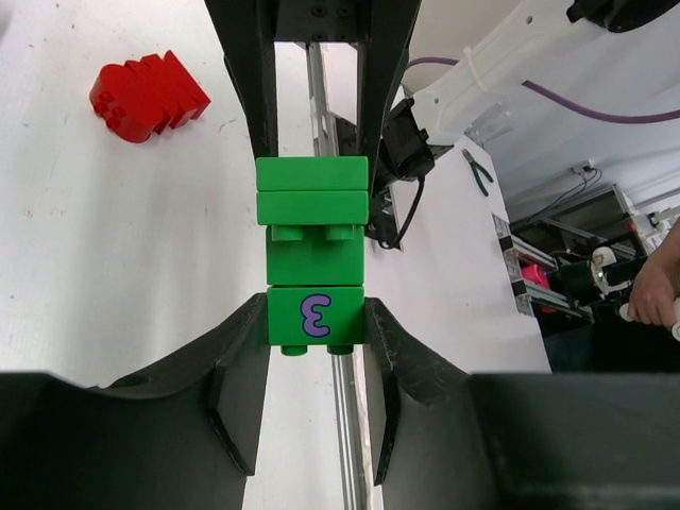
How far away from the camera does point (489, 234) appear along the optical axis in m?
0.906

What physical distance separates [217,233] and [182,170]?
2.84 inches

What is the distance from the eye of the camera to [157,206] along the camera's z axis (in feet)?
1.261

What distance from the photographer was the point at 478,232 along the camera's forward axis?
869mm

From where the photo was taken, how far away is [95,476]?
46 millimetres

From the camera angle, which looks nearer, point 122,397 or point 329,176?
point 122,397

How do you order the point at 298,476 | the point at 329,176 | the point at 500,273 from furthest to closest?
the point at 500,273 > the point at 298,476 > the point at 329,176

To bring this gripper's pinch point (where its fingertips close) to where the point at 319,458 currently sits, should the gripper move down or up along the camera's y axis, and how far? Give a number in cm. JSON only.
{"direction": "down", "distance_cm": 17.8}

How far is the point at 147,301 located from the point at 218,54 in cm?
33.5

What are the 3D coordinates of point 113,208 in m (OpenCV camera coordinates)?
(-0.187, -0.043, 0.355)

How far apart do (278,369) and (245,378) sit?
0.318 meters

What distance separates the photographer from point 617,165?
2.398 m

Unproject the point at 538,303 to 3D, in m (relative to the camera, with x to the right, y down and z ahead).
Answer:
(0.465, 0.100, 0.937)

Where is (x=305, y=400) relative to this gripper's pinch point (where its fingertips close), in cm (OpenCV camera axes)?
(-2.1, 12.5, 27.0)

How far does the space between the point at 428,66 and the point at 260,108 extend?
78.7 cm

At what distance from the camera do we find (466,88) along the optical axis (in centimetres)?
44.4

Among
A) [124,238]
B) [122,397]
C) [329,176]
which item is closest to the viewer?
[122,397]

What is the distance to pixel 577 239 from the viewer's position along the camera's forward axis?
106.58 inches

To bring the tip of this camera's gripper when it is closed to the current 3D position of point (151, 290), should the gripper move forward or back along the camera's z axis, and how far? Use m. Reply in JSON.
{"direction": "forward", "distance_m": 0.203}

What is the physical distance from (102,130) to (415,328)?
445mm

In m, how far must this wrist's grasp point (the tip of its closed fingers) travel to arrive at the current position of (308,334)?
0.015

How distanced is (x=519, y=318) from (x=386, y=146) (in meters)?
0.520

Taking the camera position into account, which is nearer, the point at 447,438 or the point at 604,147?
the point at 447,438

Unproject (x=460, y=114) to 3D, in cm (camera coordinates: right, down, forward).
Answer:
(14.4, -16.2, 46.5)

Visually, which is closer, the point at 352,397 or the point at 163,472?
the point at 163,472

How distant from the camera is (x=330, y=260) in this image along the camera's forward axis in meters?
0.133

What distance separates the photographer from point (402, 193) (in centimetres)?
69.8
